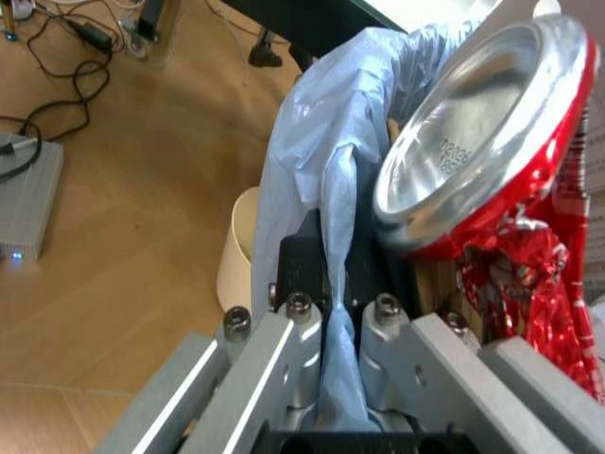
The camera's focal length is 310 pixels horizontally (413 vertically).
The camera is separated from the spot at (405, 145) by 0.116 metres.
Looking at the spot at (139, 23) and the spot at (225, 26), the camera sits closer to the spot at (139, 23).
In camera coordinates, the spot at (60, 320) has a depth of 0.703 metres.
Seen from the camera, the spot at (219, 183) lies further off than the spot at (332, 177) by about 1.003 metres.
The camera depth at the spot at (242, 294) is 0.775 metres.
